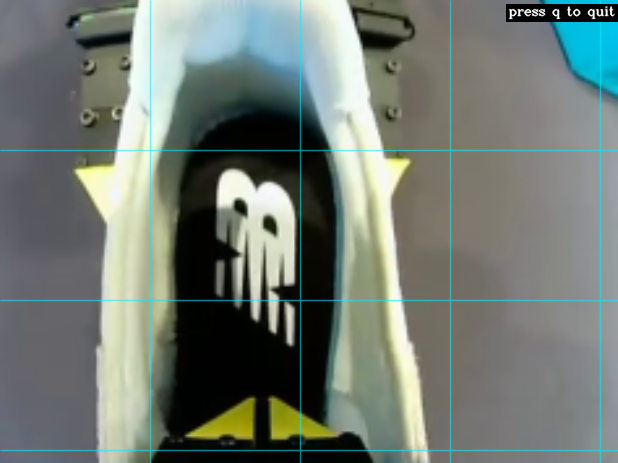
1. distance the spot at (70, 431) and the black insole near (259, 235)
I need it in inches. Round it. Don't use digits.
Six inches
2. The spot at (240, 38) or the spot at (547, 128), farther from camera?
The spot at (547, 128)
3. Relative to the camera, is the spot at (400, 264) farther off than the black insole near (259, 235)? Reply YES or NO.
YES
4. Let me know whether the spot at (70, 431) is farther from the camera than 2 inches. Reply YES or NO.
YES
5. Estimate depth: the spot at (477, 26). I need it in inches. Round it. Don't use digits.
Eight inches
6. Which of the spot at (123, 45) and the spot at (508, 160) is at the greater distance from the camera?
The spot at (508, 160)
